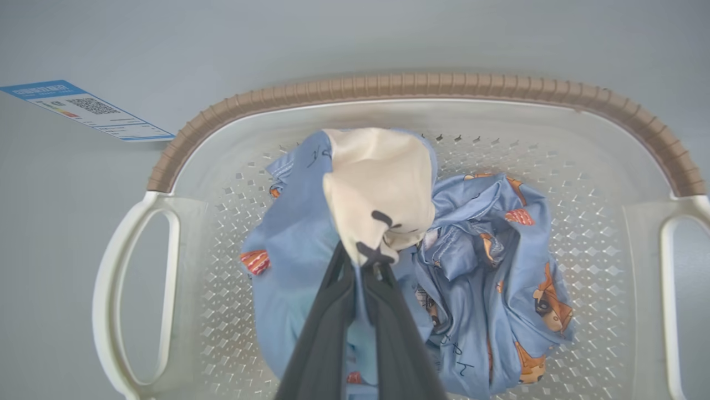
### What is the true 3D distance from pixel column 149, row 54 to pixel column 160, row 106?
~6 centimeters.

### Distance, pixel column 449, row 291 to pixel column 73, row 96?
~31 centimeters.

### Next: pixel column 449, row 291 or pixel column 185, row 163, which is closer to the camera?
Pixel column 185, row 163.

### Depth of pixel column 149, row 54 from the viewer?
~15 centimeters.

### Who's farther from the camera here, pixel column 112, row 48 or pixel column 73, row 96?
Pixel column 73, row 96.

